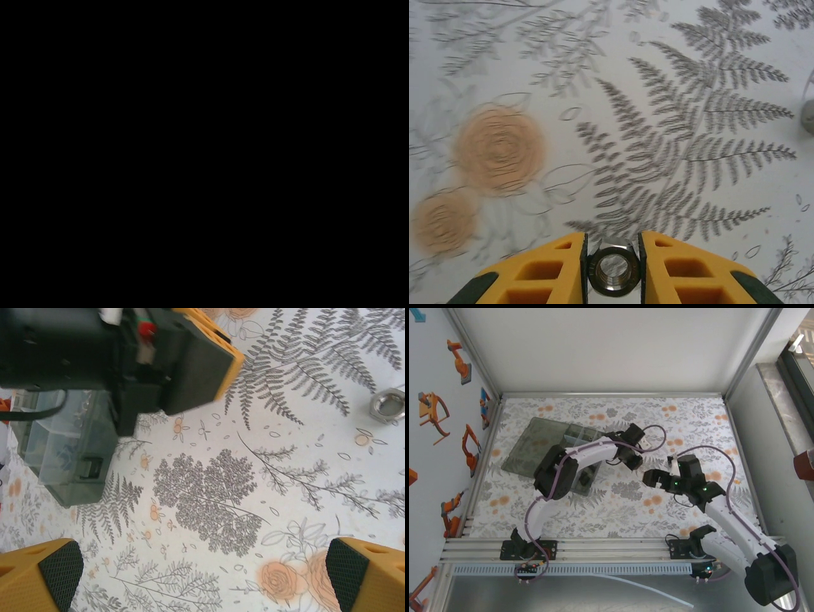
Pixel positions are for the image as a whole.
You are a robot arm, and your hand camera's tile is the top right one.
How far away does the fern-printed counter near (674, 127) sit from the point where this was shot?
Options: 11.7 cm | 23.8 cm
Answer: 11.7 cm
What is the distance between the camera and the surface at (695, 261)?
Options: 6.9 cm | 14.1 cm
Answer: 6.9 cm
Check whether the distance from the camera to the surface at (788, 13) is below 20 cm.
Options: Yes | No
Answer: Yes
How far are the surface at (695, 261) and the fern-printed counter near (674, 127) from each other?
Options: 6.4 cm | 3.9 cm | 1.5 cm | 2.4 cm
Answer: 6.4 cm
